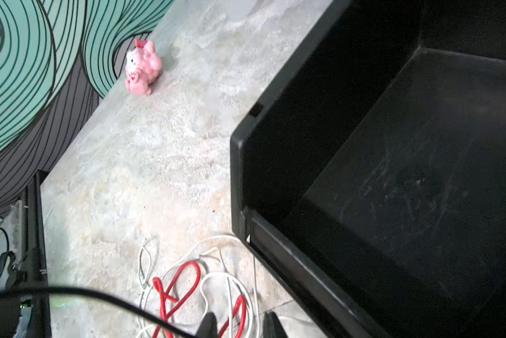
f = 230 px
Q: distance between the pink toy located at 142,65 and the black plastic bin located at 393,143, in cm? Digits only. 31.6
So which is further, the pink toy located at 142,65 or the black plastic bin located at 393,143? pink toy
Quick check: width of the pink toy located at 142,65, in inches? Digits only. 1.9
